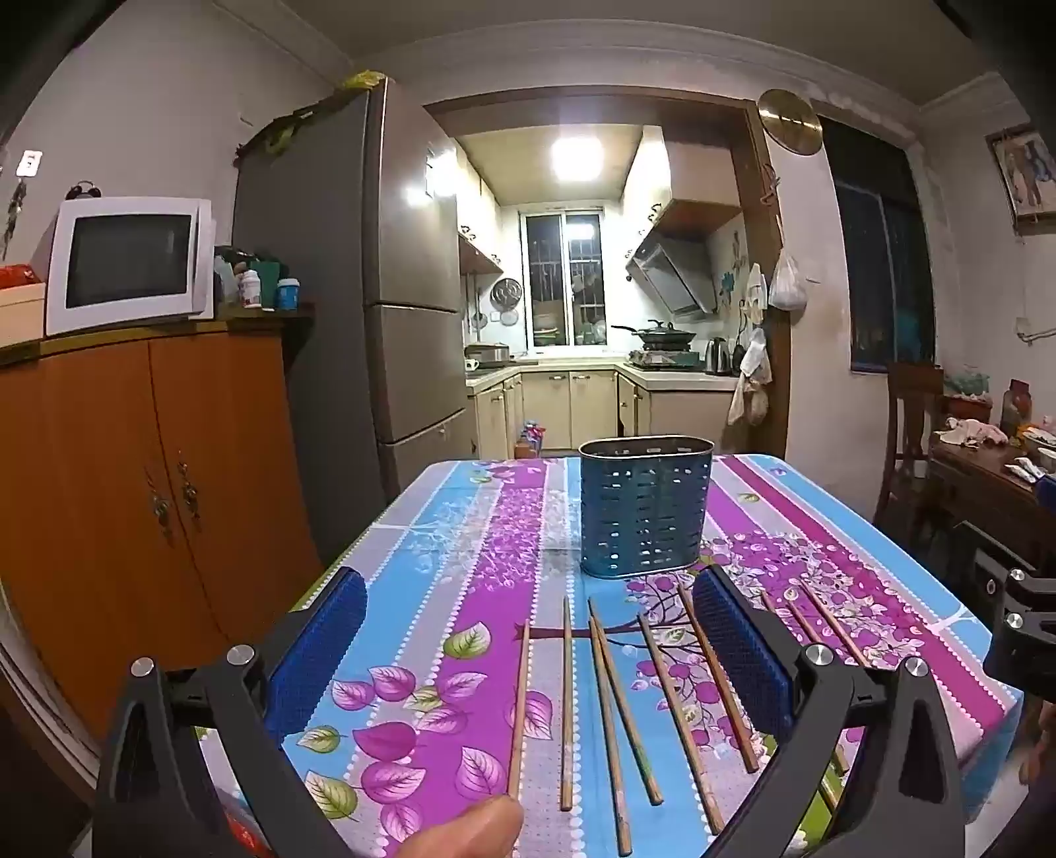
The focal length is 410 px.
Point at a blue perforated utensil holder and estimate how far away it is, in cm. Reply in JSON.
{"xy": [643, 499], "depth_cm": 40.6}
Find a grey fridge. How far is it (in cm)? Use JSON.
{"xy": [350, 200], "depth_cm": 84.0}
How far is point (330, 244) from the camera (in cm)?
87.9
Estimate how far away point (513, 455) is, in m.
2.89
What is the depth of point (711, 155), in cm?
143.7
